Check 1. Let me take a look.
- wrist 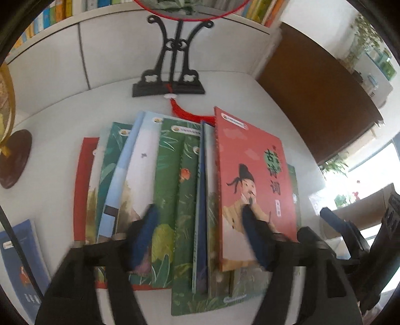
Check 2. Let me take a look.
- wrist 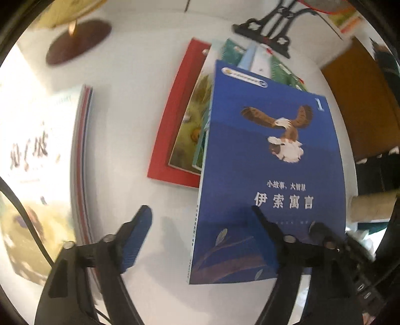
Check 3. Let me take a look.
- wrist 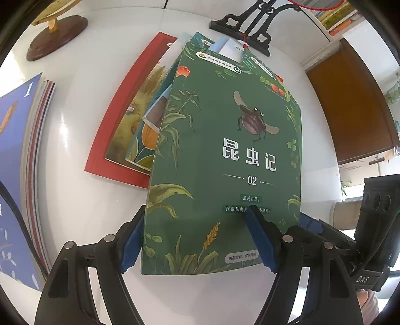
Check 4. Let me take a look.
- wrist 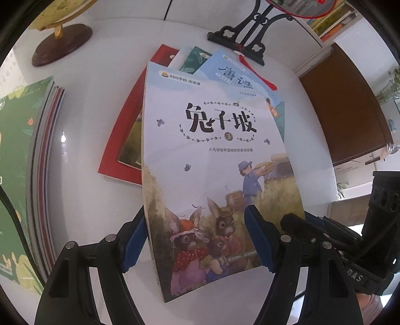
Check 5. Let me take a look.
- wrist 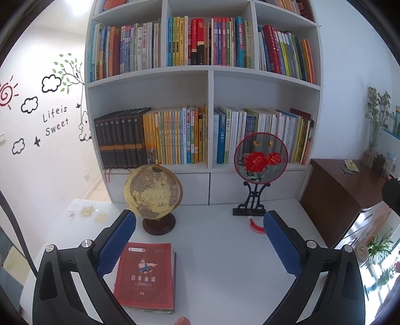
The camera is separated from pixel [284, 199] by 28.1 inches.
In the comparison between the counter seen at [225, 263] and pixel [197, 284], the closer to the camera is pixel [197, 284].
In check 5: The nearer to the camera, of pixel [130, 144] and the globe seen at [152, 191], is the globe seen at [152, 191].
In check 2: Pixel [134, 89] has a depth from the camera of 6.0 inches.
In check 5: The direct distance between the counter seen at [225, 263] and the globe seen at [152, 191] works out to 13.3 inches.
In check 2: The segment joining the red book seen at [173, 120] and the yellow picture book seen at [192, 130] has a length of 0.9 inches.
